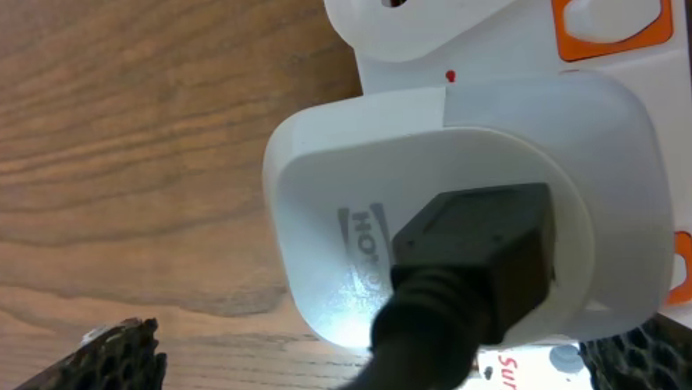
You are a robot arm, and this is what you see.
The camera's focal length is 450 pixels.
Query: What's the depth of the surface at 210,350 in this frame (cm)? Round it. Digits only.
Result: 19
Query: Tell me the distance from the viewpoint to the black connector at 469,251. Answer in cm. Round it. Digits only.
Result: 4
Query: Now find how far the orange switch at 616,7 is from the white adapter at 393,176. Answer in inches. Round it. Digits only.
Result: 2
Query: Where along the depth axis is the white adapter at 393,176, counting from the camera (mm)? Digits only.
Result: 71
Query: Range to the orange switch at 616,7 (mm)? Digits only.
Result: 82
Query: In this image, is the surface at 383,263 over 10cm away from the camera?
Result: no
